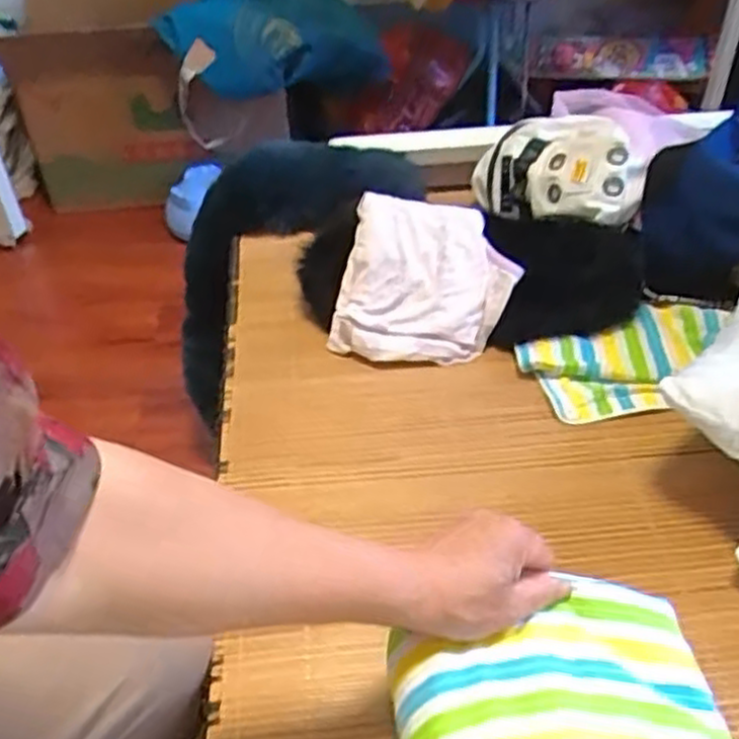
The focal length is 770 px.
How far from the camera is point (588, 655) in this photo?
0.47m

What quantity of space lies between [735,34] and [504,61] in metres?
0.59

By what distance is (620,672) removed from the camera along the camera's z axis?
45.6 cm

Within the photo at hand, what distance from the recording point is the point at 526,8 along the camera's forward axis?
61.91 inches

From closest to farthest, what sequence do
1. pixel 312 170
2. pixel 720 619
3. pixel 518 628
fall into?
pixel 518 628, pixel 720 619, pixel 312 170

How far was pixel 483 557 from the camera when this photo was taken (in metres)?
0.46

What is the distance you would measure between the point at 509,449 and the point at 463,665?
11.69 inches

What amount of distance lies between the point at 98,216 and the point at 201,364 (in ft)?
3.04

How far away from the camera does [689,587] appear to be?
1.989 feet

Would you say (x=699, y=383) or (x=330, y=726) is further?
(x=699, y=383)

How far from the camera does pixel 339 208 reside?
93.6 centimetres

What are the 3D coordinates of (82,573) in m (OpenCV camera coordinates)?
(-0.120, 0.085, 0.320)

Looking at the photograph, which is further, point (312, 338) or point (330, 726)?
point (312, 338)

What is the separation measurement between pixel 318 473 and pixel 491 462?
0.16 metres

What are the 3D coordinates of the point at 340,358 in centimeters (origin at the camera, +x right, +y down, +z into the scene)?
(-3.0, -1.1, 80.9)

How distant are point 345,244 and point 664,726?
0.57 m

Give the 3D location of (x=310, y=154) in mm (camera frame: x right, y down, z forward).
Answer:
(-76, -278, 989)

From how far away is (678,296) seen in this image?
826mm

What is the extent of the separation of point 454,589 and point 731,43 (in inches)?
55.30

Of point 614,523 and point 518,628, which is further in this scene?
point 614,523

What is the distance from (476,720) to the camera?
0.41 m

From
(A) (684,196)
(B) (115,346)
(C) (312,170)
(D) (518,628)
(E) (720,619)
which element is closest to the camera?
(D) (518,628)

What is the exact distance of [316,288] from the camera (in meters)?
0.87
